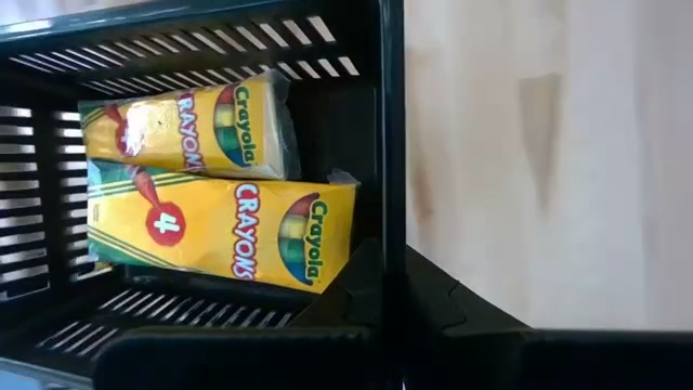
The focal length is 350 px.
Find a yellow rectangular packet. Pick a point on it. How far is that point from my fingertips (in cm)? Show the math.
Where the fingertips would meet: at (381, 259), depth ≈ 11.0 cm
Yellow rectangular packet: at (249, 231), depth ≈ 17.2 cm
Forward = object depth - fingertip depth = 17.2 - 11.0 = 6.2 cm
Right of the fingertips ≈ -5.9 cm
Down from the fingertips ≈ -0.3 cm
Straight-line distance = √(forward² + right² + down²) = √(6.2² + (-5.9)² + (-0.3)²) = 8.6 cm
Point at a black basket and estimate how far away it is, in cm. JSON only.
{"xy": [159, 47], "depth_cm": 15.1}
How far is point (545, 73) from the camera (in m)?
0.276
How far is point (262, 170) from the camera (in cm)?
17.2
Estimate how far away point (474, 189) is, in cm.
30.1
